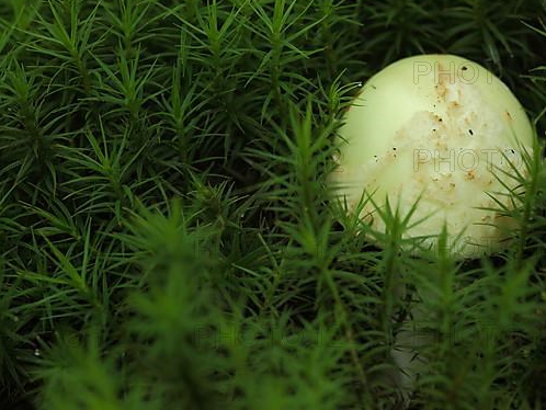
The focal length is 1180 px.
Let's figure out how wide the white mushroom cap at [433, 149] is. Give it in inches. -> 1.9 inches
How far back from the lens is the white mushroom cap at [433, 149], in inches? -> 10.8 inches
